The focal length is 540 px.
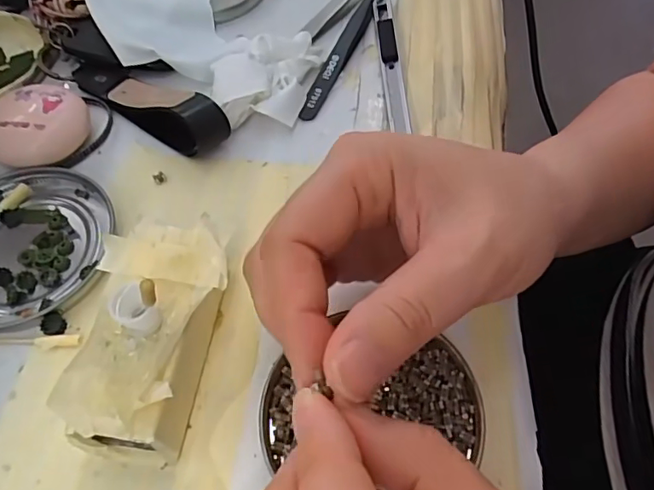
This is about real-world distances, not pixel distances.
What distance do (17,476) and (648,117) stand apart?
0.327 metres

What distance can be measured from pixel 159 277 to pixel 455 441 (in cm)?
12.4

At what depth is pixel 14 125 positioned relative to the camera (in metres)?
0.260

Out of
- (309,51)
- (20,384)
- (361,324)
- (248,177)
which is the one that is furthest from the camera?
(309,51)

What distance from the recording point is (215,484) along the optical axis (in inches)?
7.95

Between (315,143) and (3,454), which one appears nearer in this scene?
(3,454)

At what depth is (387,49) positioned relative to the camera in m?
0.303

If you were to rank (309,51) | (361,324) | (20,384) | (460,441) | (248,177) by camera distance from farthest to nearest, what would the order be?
(309,51) → (248,177) → (20,384) → (460,441) → (361,324)

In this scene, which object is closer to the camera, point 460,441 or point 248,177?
point 460,441

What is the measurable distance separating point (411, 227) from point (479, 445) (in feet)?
0.293

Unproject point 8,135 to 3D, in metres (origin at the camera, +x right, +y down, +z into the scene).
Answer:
(-0.151, -0.053, 0.261)

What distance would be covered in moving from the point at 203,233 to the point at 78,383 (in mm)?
67

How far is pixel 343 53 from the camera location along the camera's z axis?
30.8 cm

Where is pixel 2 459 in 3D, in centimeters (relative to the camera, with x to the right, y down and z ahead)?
(-11.7, 7.7, 20.9)

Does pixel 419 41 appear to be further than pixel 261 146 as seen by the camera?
Yes

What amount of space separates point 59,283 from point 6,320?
0.024 m

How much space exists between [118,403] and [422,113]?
19.7cm

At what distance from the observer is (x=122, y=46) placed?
0.292m

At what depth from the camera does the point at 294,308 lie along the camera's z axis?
146 millimetres

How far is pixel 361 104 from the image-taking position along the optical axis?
294mm

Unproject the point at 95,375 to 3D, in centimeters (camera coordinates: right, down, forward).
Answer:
(-7.7, 4.3, 18.8)

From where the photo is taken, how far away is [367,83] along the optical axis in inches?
11.85

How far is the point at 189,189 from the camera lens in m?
0.268
